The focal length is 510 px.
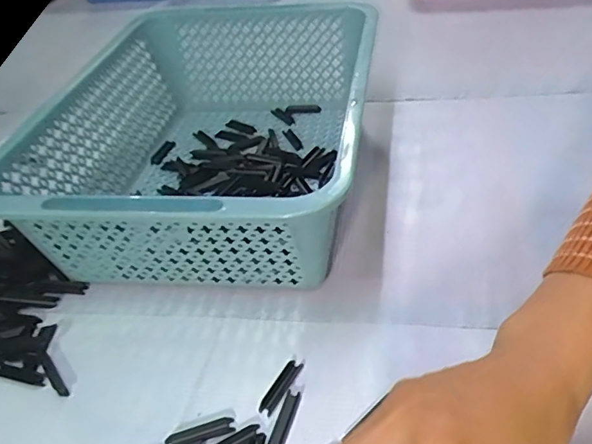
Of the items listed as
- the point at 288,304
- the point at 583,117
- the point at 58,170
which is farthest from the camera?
the point at 583,117

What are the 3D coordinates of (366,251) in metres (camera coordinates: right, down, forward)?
(0.065, 0.027, 0.467)

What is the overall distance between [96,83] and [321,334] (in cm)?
35.7

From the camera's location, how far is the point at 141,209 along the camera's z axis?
35.6 centimetres

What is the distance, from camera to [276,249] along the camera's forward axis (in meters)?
0.39

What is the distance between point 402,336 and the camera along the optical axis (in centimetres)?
38.6

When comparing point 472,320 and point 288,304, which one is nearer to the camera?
point 472,320

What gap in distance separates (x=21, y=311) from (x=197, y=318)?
15.2 cm

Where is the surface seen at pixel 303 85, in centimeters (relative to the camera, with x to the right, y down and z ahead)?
(1.1, -17.6, 68.0)

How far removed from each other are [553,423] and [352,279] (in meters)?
0.25

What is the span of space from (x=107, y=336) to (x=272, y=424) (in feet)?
0.56

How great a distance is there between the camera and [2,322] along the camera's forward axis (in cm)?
43.7

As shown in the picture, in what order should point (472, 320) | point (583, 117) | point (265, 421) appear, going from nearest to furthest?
point (265, 421) → point (472, 320) → point (583, 117)

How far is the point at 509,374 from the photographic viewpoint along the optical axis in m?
0.21

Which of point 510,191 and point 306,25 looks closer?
point 510,191

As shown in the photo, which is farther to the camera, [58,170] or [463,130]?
[463,130]

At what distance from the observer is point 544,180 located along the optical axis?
0.50m

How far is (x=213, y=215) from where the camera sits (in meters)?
0.34

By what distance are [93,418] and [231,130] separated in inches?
15.13

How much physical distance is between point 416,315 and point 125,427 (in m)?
0.23

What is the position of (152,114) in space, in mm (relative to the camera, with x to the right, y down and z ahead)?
(-171, -127, 642)

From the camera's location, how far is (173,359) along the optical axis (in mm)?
401

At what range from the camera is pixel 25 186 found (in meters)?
0.45
